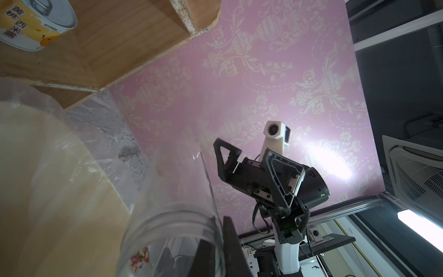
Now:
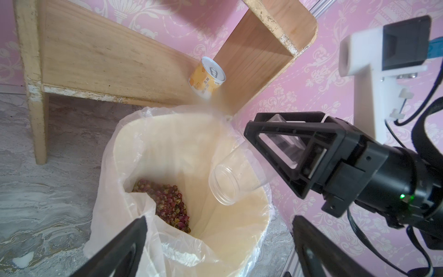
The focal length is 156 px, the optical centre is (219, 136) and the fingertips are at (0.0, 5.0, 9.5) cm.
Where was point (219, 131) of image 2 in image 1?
[44, 134]
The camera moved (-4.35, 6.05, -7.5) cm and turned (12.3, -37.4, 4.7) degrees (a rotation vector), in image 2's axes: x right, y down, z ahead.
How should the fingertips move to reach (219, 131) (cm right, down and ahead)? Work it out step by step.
In image 1: (44, 134)
Lens distortion: small
With the camera's turn undone = (44, 134) rotated by (-12.3, 37.4, -4.7) degrees = (189, 171)
Disparity in y = 171 − 131 = 40 px
Pixels from centre = 171 − 136 = 35 px
Depth = (focal length × move down − pixels from centre × move ahead) / disparity = (156 × 6.05 − 35 × (-7.5)) / 40 = (943.8 − (-262.5)) / 40 = 1206.3 / 40 = 30.2 cm
Right of the camera ≈ -0.1 cm
Down from the camera ≈ -0.8 cm
Offset = (right, down, depth) − fingertips = (-0.1, -0.8, 30.2) − (0.0, 5.0, 9.5) = (-0.1, -5.8, 20.7) cm
If I closed now, would that point be between the fingertips? no
